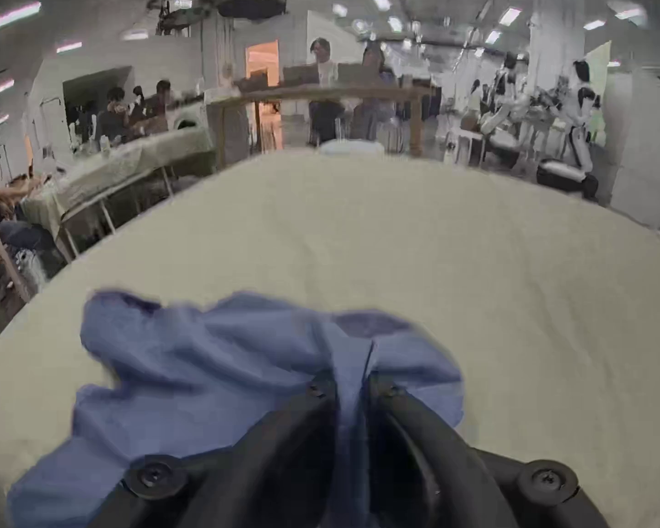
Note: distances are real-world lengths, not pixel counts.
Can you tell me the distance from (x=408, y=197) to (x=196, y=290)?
1.450ft

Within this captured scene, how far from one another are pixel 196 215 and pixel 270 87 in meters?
1.615

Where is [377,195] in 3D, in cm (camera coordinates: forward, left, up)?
(53.9, -10.0, 14.7)

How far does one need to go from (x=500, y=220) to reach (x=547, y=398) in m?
0.384

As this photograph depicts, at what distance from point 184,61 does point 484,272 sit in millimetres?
8097

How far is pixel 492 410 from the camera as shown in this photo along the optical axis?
17.0cm

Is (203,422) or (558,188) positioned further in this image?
(558,188)

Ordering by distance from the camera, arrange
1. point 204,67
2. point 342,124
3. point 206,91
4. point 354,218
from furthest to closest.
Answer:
point 204,67
point 342,124
point 206,91
point 354,218

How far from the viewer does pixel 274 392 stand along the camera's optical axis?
13.8 cm

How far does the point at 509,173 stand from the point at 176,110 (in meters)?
3.612

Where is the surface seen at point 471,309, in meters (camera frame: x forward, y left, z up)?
(0.267, -0.162, -0.052)

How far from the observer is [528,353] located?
8.17 inches

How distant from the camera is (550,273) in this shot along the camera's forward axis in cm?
30.6

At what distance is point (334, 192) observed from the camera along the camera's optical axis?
1.839 ft

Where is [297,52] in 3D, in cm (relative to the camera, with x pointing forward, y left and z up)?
(504.2, 89.7, 519.3)

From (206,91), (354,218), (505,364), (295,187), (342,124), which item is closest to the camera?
(505,364)

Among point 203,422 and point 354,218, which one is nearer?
point 203,422

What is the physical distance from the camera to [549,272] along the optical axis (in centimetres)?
30.7

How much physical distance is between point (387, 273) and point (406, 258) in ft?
0.149

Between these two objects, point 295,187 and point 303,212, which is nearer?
point 303,212

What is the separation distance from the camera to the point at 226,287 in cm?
32.1

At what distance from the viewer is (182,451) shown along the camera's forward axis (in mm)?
113

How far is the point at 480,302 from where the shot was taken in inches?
10.79
